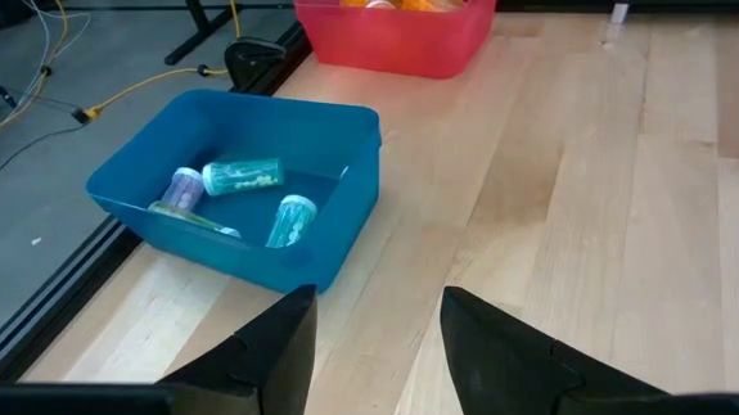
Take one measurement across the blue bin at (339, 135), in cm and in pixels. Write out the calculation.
Real span ≈ 20.4 cm
Edge pixels: (92, 174), (374, 205)
Apparent span = √((374 - 92)² + (205 - 174)²) = 284 px
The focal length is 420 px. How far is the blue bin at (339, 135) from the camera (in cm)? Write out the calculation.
Distance from the camera = focal length · real span / apparent span = 420 · 20.4 / 284 = 30.2 cm
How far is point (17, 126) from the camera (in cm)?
254.0
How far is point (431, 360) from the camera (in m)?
0.235
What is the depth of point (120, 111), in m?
2.402
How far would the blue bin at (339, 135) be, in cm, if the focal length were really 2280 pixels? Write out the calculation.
Distance from the camera = focal length · real span / apparent span = 2280 · 20.4 / 284 = 163.8 cm
